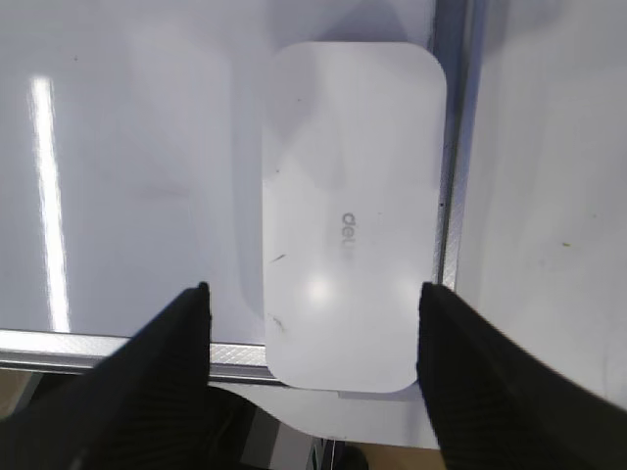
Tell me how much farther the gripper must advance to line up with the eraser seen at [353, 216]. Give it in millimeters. 50
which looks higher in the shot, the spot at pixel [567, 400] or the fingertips the fingertips
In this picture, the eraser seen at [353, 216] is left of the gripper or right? right
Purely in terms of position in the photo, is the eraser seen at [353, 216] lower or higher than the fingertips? higher
